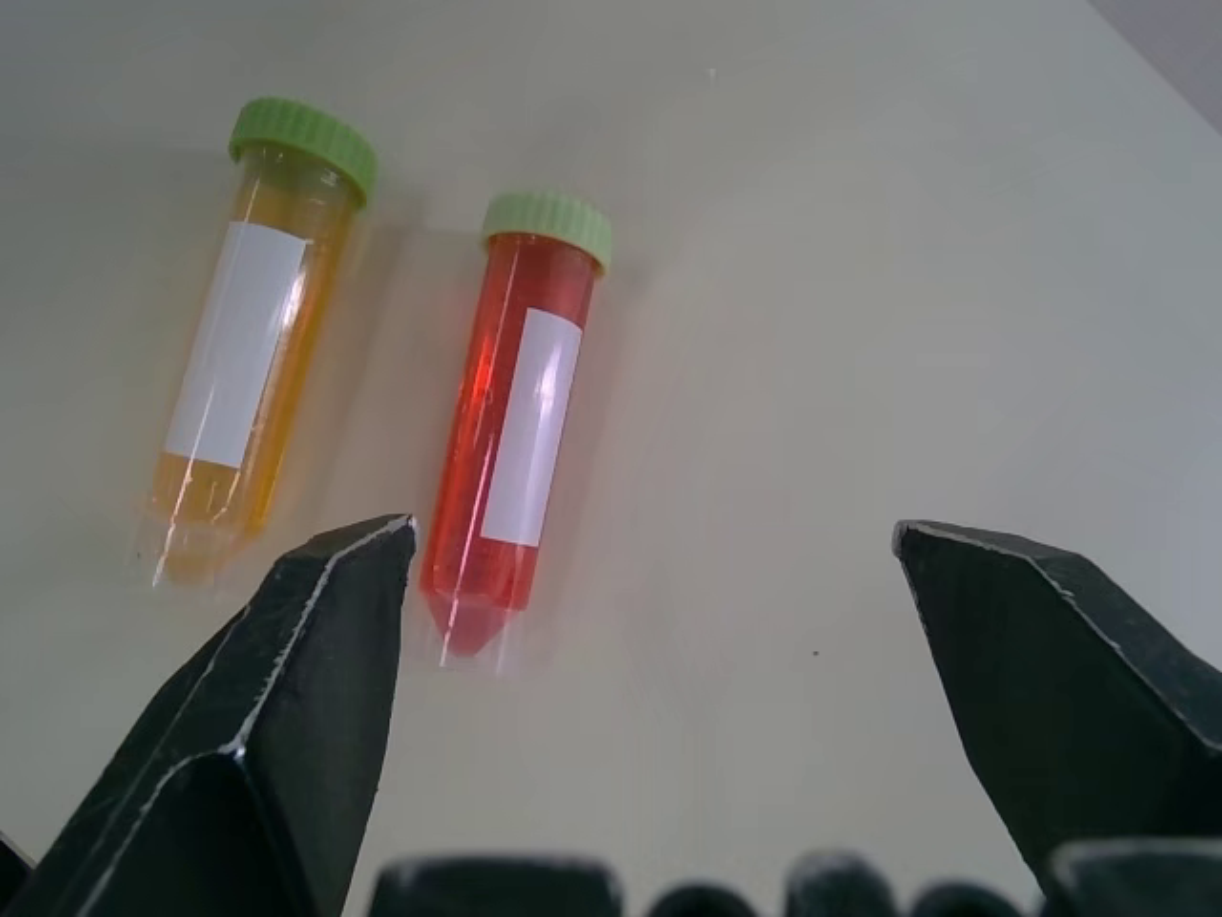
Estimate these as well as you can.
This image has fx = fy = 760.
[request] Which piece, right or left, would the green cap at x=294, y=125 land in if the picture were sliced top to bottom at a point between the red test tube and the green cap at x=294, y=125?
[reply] left
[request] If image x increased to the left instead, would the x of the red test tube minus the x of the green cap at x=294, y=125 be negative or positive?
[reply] negative
